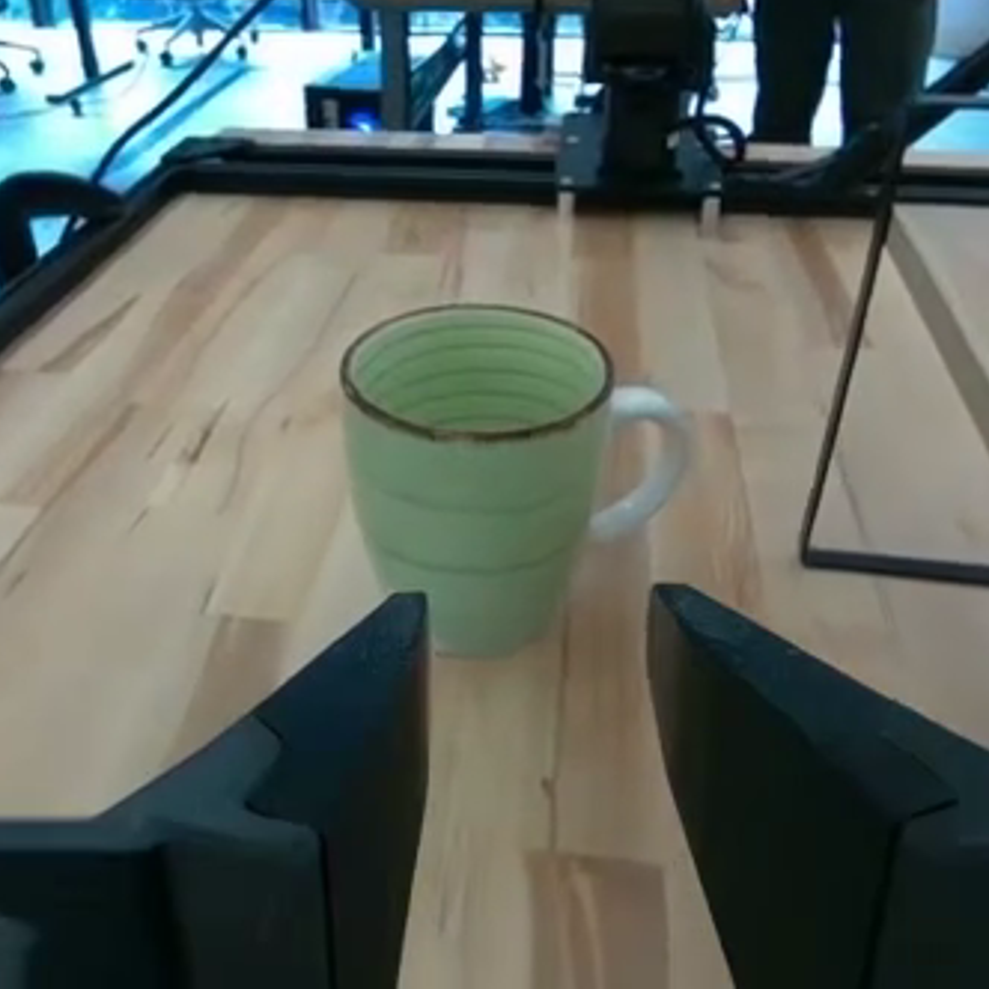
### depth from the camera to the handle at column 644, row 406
The estimated depth of the handle at column 644, row 406 from the camera is 335mm.

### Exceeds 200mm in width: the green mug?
No

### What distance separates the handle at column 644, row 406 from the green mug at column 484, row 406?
The distance separating the handle at column 644, row 406 and the green mug at column 484, row 406 is roughly 56mm.

